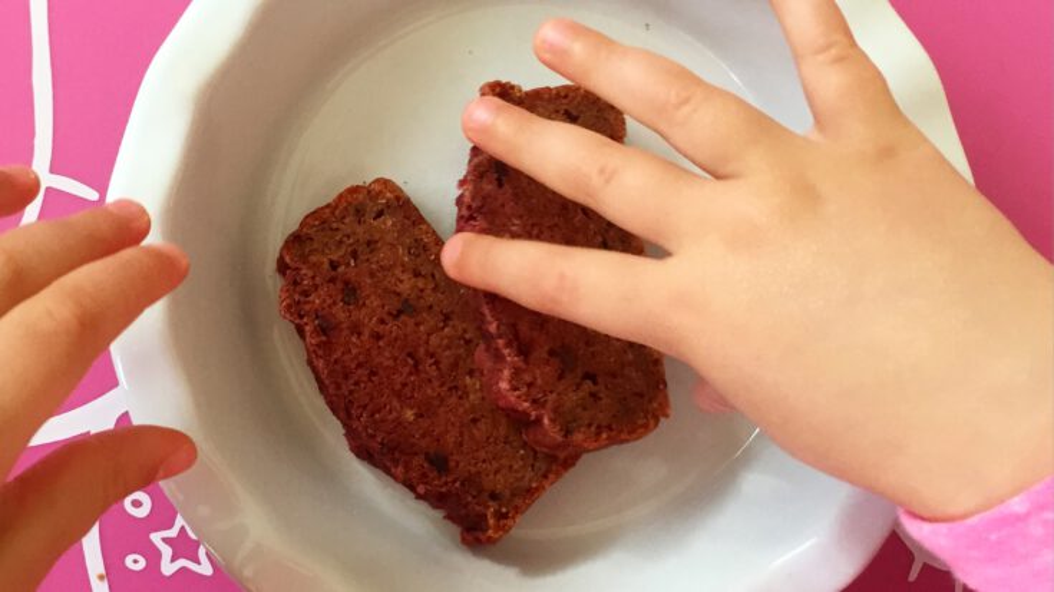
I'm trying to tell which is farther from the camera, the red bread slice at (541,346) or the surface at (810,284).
the red bread slice at (541,346)
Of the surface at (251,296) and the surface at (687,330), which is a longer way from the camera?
the surface at (251,296)
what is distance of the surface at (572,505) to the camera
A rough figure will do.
approx. 35 cm
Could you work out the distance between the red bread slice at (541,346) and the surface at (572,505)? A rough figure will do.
approx. 5 cm
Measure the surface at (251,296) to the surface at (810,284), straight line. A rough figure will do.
approx. 14 cm
